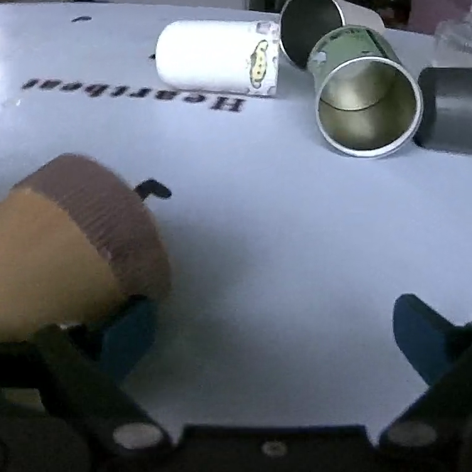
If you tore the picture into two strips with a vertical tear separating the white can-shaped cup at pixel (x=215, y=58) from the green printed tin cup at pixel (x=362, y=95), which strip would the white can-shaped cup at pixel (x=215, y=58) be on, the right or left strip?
Left.
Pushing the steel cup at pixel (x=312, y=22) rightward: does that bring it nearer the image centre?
No.
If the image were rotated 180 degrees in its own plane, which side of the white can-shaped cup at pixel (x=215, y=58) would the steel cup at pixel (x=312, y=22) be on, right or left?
Left.
